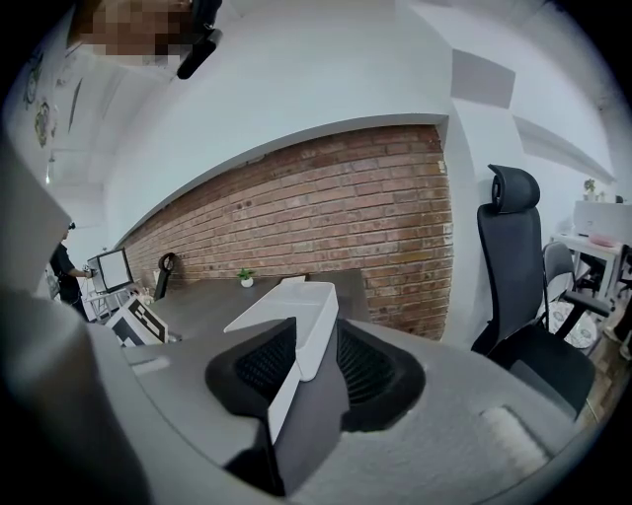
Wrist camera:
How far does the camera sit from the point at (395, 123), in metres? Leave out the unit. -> 0.495
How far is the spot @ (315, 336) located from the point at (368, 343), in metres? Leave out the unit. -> 0.215
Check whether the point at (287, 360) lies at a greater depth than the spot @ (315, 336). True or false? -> false
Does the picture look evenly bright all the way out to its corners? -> No, the corners fade to black while the middle of the view is well lit.
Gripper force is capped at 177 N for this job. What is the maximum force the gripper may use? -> 177 N
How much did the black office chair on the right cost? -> Can't tell from the photo.
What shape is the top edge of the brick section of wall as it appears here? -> It looks like a curved arch, rising from the left towards the right.
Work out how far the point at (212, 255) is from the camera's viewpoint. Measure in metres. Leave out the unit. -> 0.922
